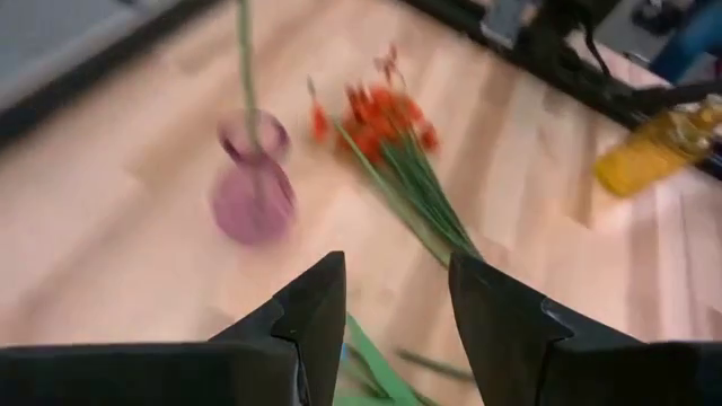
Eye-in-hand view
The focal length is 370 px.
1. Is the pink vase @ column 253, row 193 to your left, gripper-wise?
Yep
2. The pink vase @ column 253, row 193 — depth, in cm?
23
